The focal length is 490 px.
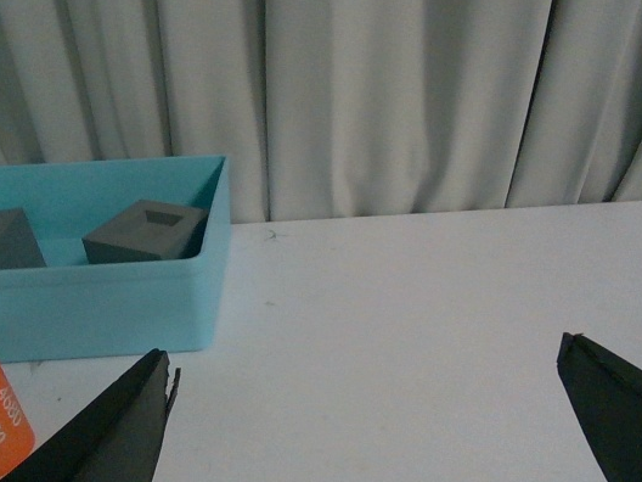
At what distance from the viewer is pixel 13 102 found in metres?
0.550

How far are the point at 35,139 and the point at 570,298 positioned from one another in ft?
2.072

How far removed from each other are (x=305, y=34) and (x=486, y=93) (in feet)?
0.729

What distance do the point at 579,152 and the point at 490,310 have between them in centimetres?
27.7

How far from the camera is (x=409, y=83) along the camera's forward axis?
1.874 ft

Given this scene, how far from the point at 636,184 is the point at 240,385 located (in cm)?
58.8

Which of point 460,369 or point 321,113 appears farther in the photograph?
point 321,113

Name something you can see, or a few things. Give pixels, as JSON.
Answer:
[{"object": "blue box", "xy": [75, 300]}]

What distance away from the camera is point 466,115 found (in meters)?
0.582

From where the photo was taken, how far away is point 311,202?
2.098ft

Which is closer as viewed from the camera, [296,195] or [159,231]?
[159,231]

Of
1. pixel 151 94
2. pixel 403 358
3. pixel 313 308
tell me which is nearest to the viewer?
pixel 403 358

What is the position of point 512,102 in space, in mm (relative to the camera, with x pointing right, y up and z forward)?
(223, 161, 571)

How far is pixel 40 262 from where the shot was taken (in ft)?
1.732

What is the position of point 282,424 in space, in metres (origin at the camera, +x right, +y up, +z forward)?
(-0.030, -0.141, 0.370)

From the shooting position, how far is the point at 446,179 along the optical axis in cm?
63.4

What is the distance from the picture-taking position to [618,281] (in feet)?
1.721

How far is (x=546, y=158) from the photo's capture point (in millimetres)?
624
